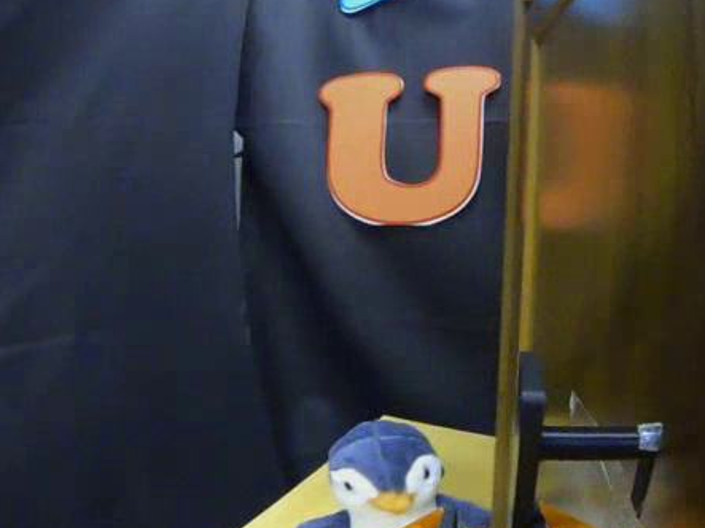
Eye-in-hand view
> Please tell me the depth of the plush penguin at (381, 490) as seen from the camera.
about 14.5 inches
> Is point (623, 45) more in the foreground than point (214, 301)?
yep
> Ranking point (646, 54) and point (666, 493) by distance from the camera, which comes out farther?
point (646, 54)
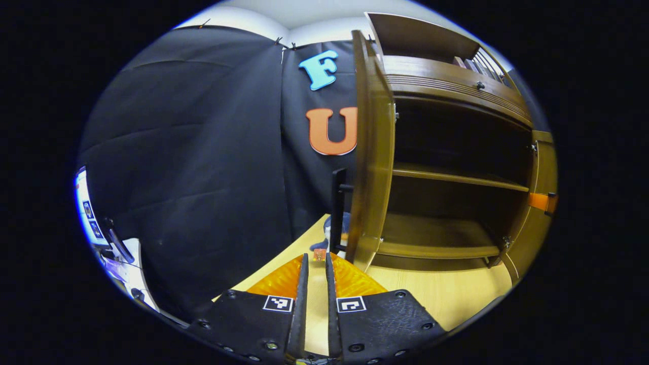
> Please tell me the depth of the black booth cloth at (203, 152) as seen from the camera.
about 19.6 inches
> Is point (426, 290) more in the foreground than point (347, 90)?
yep
